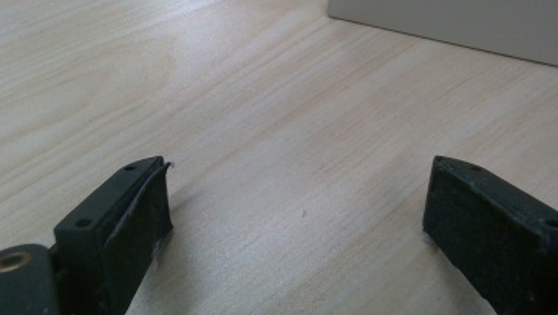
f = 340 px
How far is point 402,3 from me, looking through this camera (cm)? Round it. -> About 14 cm
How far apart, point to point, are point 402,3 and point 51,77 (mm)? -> About 144 mm
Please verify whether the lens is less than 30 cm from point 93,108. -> Yes
